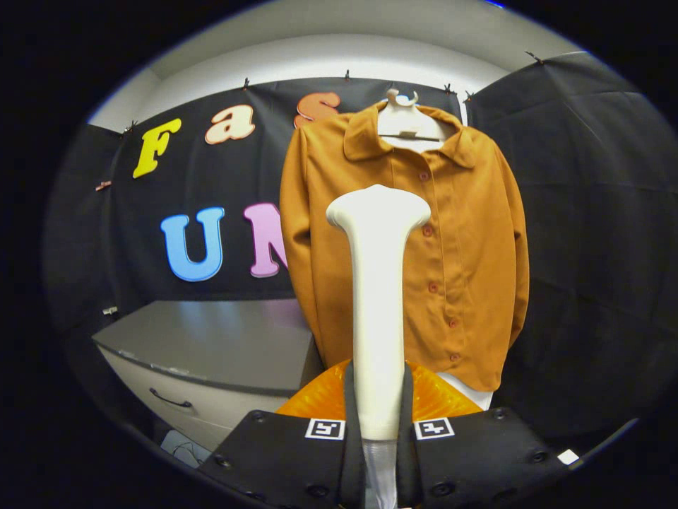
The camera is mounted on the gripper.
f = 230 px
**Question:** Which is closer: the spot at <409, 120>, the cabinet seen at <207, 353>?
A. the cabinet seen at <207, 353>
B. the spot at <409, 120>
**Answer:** A

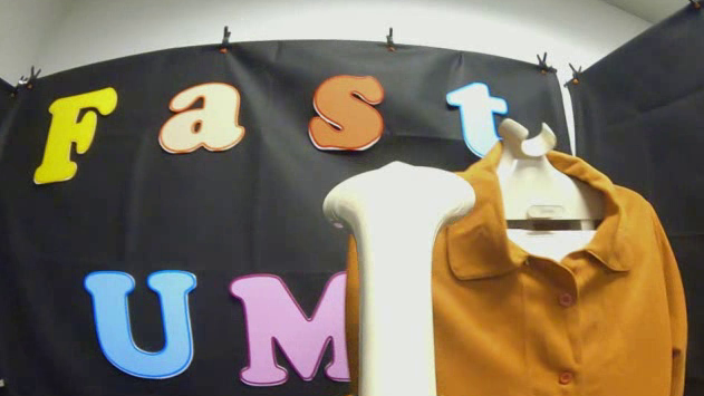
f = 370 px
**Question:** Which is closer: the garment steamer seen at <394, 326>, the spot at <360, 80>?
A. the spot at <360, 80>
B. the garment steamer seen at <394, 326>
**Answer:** B

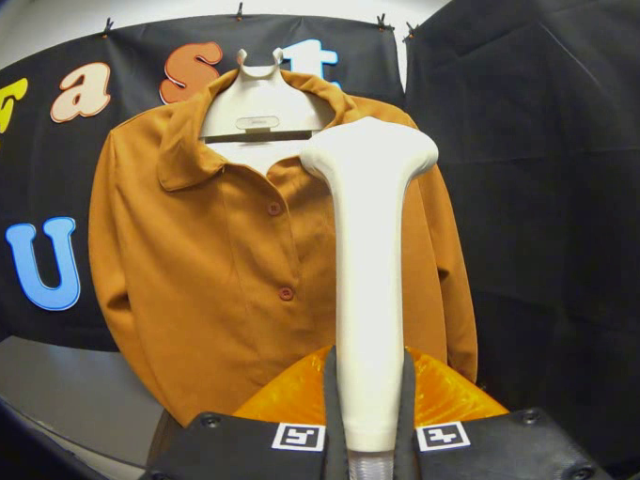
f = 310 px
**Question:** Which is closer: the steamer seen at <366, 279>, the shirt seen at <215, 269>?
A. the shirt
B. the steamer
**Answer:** B

